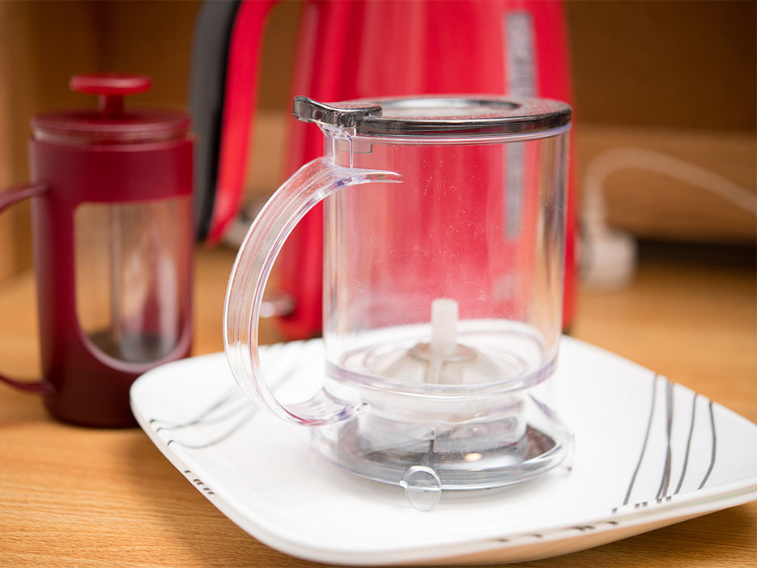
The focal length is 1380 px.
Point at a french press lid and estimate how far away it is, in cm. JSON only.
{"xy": [436, 116], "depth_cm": 55.9}
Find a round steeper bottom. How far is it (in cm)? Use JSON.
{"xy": [446, 451], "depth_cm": 58.1}
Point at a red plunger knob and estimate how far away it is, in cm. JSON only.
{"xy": [110, 88], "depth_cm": 65.1}
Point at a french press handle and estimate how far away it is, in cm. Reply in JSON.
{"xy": [257, 279], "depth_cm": 54.8}
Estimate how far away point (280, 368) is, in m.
0.703
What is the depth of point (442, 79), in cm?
72.4
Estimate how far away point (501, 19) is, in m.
0.725
